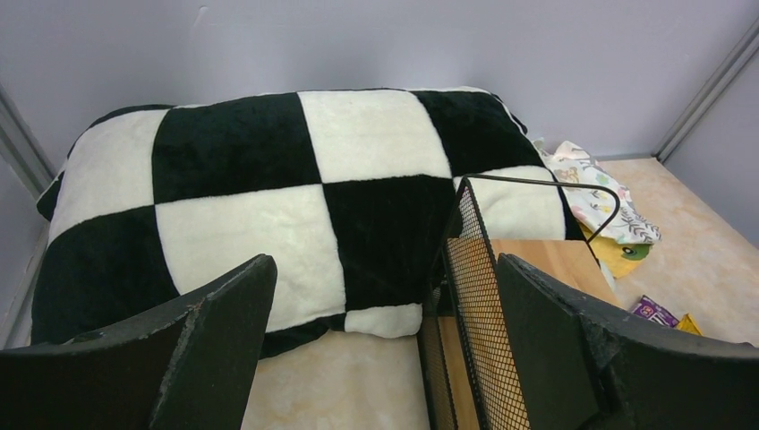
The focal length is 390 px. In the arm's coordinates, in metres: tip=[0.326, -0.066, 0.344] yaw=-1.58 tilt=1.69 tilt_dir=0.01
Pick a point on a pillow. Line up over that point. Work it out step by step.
Pillow: at (242, 179)
Spot straight below the gripper: below the picture
Gap right in the picture ≈ -0.125 m
Gap up in the picture ≈ 0.196 m
Picture right, in the arm's axes = (cos(yaw), sin(yaw)) = (cos(-1.58), sin(-1.58)) = (-0.009, -1.000)
Picture up, in the arm's axes = (-sin(yaw), cos(yaw)) = (1.000, -0.009)
Move = gap right · picture right + gap up · picture up = -0.125 · (-0.009, -1.000) + 0.196 · (1.000, -0.009) = (0.197, 0.123) m
New position = tip + move = (0.326, -0.066) + (0.197, 0.123) = (0.523, 0.057) m
Distance to move = √(0.197² + 0.123²) = 0.232 m
Lined up before moving (within 0.02 m)? 0.232 ≥ 0.02, so no
